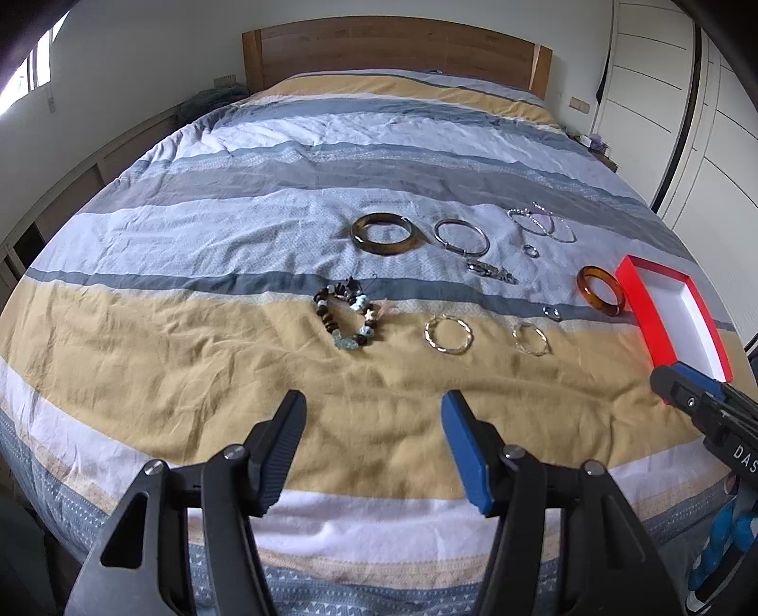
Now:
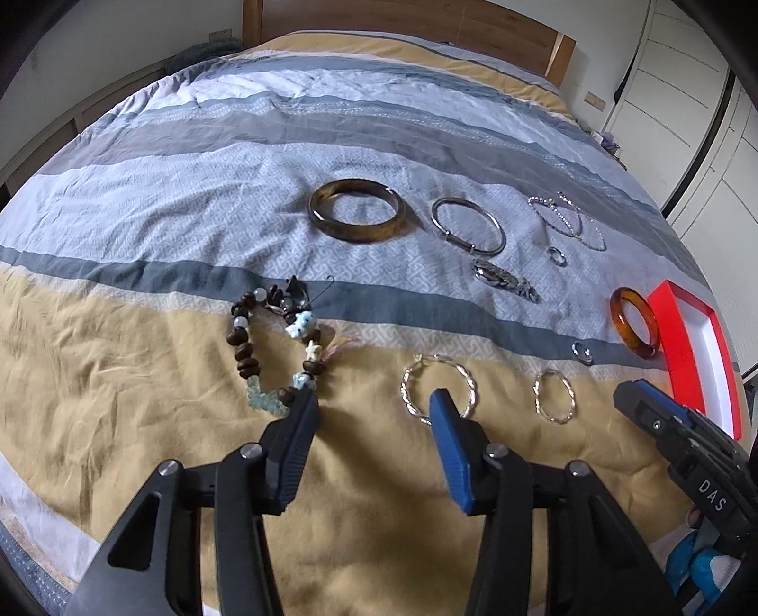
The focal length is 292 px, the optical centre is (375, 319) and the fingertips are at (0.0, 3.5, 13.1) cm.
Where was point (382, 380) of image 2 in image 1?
[413, 329]
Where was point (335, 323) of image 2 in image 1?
[380, 302]
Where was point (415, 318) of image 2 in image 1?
[429, 295]
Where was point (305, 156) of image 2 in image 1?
[339, 197]
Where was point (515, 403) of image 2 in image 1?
[499, 341]
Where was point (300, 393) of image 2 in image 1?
[365, 336]
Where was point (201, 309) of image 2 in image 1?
[291, 299]
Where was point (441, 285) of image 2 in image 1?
[443, 275]
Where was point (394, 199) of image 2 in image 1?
[407, 225]
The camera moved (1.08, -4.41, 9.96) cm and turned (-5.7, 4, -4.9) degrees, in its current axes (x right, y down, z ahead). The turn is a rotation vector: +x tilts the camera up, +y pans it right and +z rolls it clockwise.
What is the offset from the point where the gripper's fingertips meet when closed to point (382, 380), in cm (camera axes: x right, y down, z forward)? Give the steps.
Match in image 1: (413, 329)
Lens distortion: small
Without the rotation = (413, 329) rotated by (5.7, -4, 4.9) degrees = (393, 302)
Shift in y = 302 - 380 = -78 px
Pixels from centre = 302 - 319 = -17 px
Depth = (focal length * move down - pixels from centre * move ahead) / shift = (292 * (-4.41) - (-17) * 9.96) / (-78) = (-1287.72 - (-169.32)) / (-78) = -1118.4 / (-78) = 14.3 cm
Right of the camera = (x - centre x) * depth / focal length = (382 - 375) * 14.3 / 292 = 0.3 cm
Down from the camera = (y - centre y) * depth / focal length = (380 - 319) * 14.3 / 292 = 3.0 cm
From the fingertips = (right, down, depth) - fingertips = (0.3, 3.0, 14.3) - (0.0, 3.5, 13.1) = (0.3, -0.5, 1.2) cm
Would the fingertips close on that exact spot? maybe
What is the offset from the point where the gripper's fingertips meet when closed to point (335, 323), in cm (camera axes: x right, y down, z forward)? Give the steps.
Match in image 1: (380, 302)
Lens distortion: small
Without the rotation = (380, 302) rotated by (5.7, -4, 4.9) degrees = (362, 272)
Shift in y = 272 - 323 = -51 px
Pixels from centre = 272 - 319 = -47 px
Depth = (focal length * move down - pixels from centre * move ahead) / shift = (292 * (-4.41) - (-47) * 9.96) / (-51) = (-1287.72 - (-468.12)) / (-51) = -819.6 / (-51) = 16.1 cm
Right of the camera = (x - centre x) * depth / focal length = (335 - 375) * 16.1 / 292 = -2.2 cm
Down from the camera = (y - centre y) * depth / focal length = (323 - 319) * 16.1 / 292 = 0.2 cm
From the fingertips = (right, down, depth) - fingertips = (-2.2, 0.2, 16.1) - (0.0, 3.5, 13.1) = (-2.2, -3.3, 3.0) cm
Would the fingertips close on that exact spot? no
